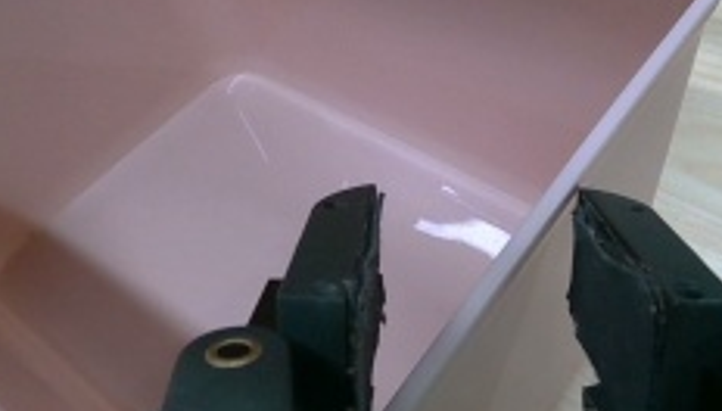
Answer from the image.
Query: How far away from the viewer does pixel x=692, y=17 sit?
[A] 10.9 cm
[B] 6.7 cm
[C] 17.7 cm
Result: A
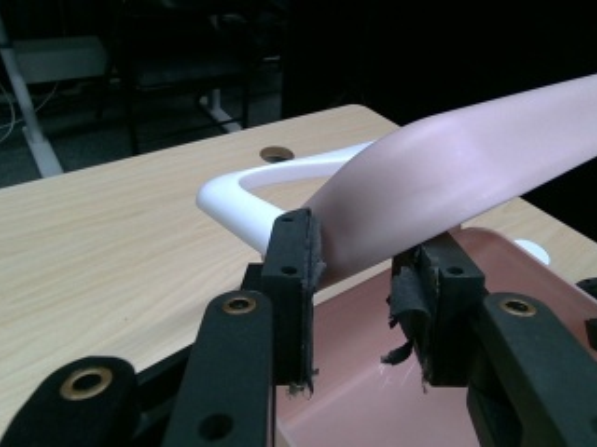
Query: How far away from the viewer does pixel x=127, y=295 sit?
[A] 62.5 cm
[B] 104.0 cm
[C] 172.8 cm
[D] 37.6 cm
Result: D
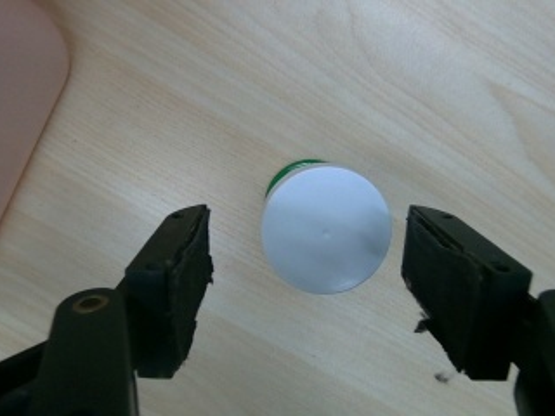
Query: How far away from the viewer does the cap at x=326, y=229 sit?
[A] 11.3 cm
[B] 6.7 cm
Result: A
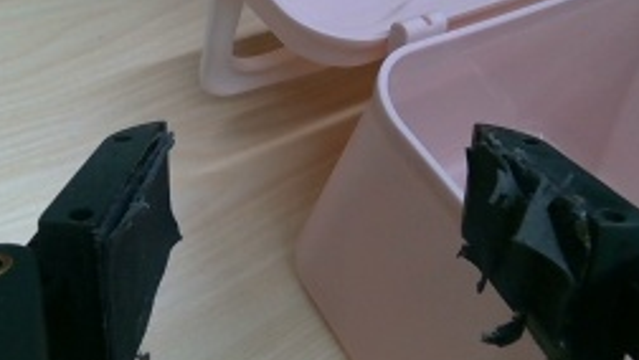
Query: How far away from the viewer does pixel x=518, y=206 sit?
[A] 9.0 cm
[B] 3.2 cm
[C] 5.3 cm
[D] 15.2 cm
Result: A
